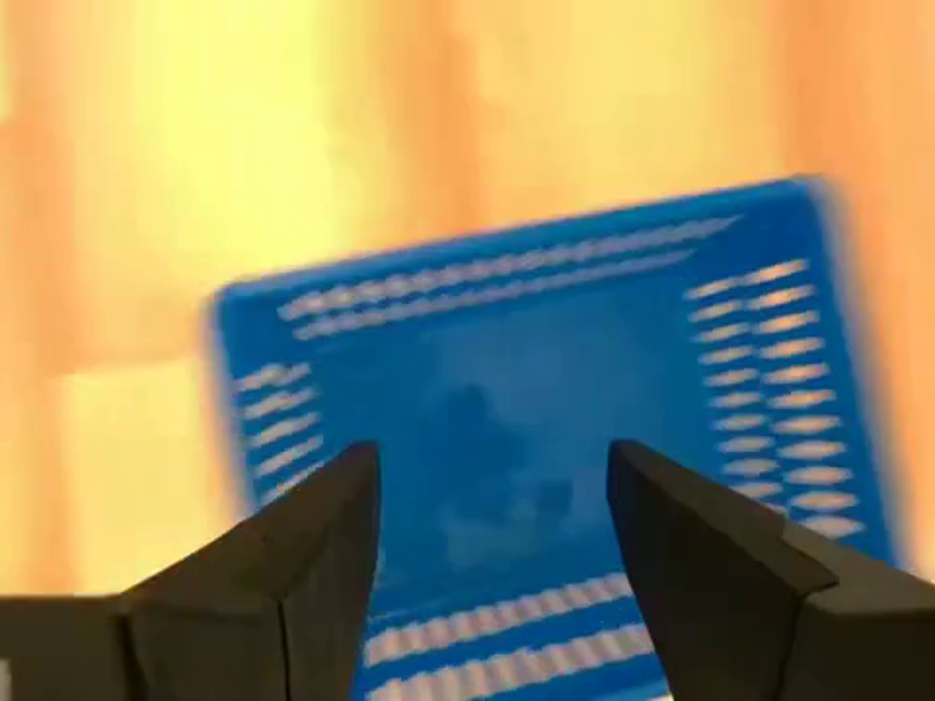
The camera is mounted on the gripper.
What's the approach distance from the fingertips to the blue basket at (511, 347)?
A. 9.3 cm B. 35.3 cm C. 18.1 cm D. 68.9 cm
A
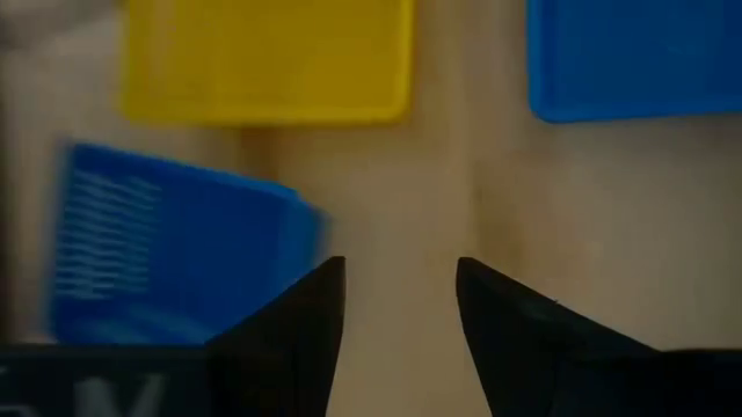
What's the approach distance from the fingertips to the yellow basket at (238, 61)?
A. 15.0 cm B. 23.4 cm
A
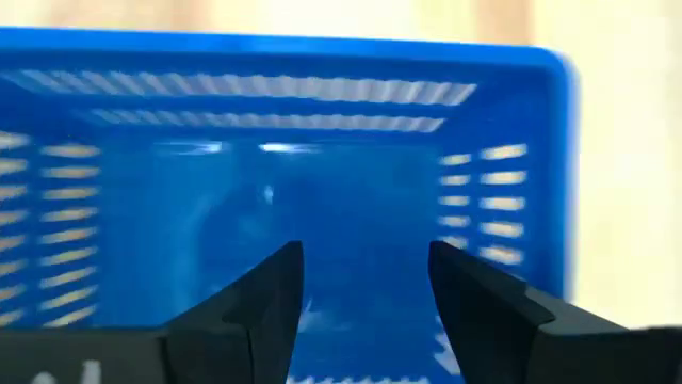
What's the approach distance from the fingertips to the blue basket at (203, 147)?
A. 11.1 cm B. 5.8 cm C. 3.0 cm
C
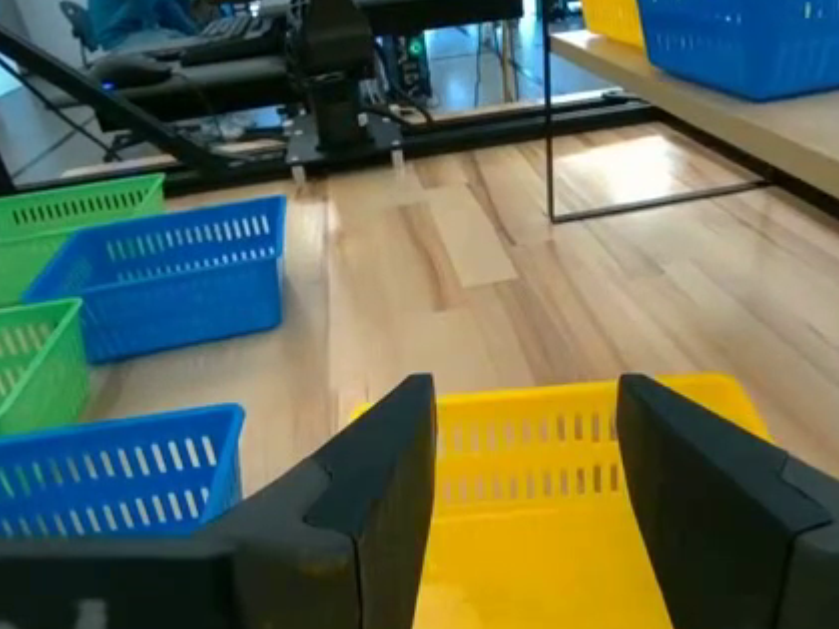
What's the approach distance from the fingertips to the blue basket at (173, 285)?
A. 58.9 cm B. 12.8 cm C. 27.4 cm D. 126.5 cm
C
